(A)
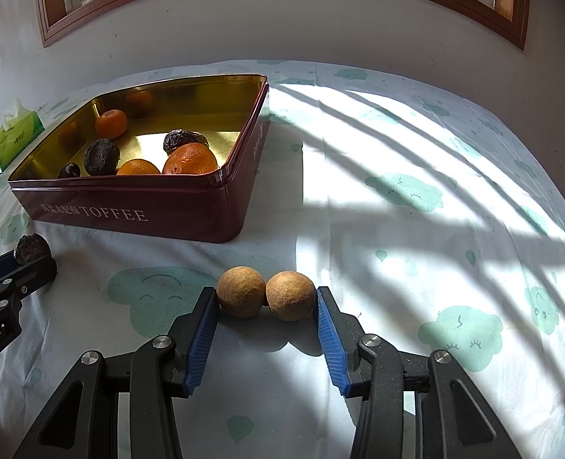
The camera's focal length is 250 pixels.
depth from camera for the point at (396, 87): 36.5 centimeters.
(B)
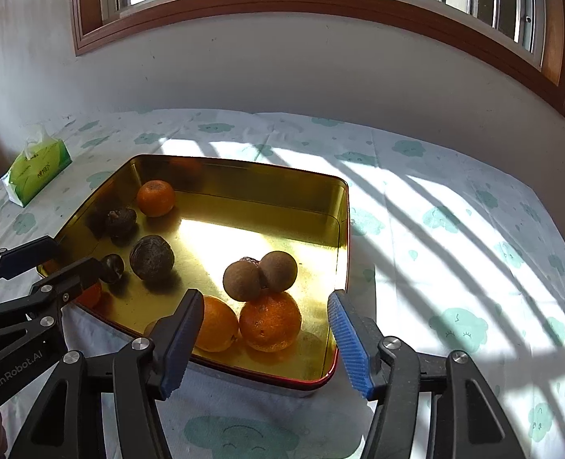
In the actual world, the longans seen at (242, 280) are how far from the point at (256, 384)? 7.2 centimeters.
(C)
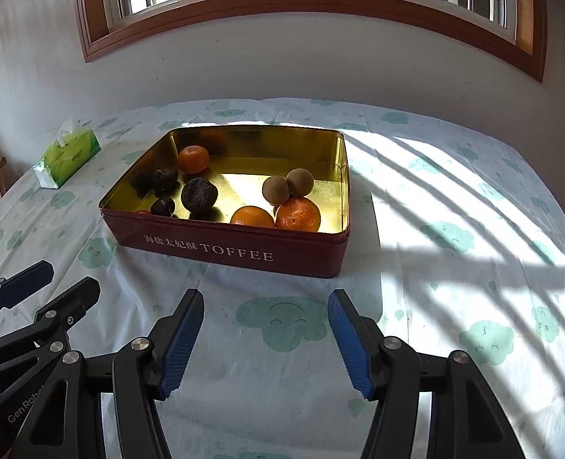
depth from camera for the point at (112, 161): 36.5 centimeters.
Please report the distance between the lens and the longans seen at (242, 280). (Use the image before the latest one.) 14.3 centimeters.
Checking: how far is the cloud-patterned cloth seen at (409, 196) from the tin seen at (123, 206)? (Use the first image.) 20.4 centimeters.
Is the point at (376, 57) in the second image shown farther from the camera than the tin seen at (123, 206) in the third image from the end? Yes.
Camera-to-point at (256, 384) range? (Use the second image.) 14.1 centimeters.
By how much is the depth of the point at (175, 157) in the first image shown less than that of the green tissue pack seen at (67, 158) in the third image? 17.0 centimeters.
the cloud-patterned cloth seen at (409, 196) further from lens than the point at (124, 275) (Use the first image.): Yes.
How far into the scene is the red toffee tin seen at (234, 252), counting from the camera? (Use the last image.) 19.6 centimeters.
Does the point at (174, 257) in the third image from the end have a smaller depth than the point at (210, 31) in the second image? Yes.
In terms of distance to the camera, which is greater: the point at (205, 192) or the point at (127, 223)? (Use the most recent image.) The point at (205, 192).
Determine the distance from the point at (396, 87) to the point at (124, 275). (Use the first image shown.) 47.8 centimeters.
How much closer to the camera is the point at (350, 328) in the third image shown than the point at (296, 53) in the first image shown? 41.3 centimeters.
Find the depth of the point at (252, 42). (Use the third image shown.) 52.1 centimeters.
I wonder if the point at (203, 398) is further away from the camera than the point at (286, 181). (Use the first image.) No.
